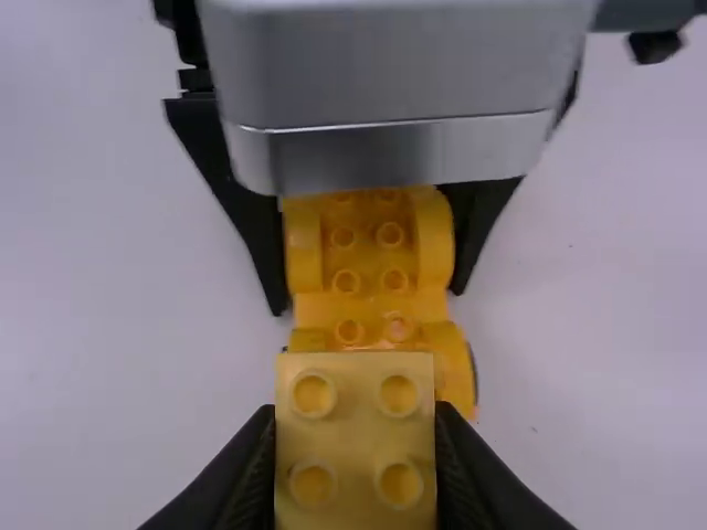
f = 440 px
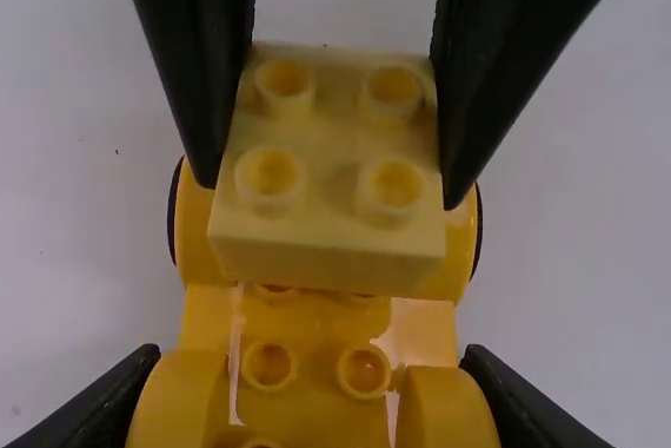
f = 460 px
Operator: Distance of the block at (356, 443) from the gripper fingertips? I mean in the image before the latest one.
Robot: 0.7cm.
